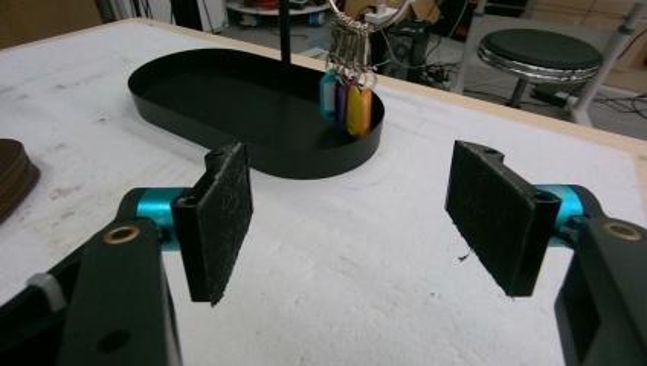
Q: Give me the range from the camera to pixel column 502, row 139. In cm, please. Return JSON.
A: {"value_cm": 33.9}
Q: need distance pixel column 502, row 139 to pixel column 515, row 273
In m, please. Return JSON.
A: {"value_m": 0.300}
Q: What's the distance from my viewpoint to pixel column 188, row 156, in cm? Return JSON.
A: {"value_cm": 30.5}
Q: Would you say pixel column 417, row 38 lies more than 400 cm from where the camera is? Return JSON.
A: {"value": false}
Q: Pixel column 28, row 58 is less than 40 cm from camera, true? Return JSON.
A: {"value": false}
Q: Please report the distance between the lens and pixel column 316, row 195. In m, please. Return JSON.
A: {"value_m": 0.268}
